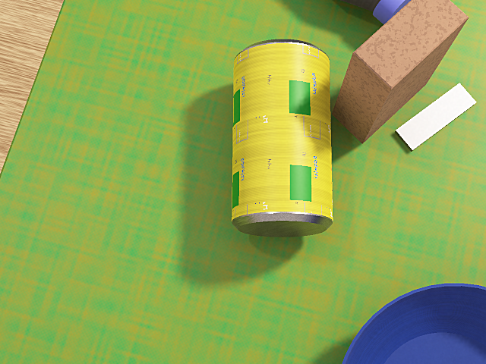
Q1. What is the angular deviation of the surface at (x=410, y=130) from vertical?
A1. 90°.

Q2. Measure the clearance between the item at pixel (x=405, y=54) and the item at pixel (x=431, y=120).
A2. 9 mm.

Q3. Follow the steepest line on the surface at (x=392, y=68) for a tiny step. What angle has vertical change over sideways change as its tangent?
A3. 0°.

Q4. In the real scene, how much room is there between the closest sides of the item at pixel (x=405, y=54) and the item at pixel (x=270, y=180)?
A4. 5 mm.

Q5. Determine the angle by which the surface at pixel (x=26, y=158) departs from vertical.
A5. 90°.

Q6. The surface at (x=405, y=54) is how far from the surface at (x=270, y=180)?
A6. 111 mm.

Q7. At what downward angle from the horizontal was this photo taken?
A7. 76°.

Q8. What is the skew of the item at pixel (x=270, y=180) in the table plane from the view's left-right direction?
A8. 89°.

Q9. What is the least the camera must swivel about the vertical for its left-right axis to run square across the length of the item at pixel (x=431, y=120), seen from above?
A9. 53°.

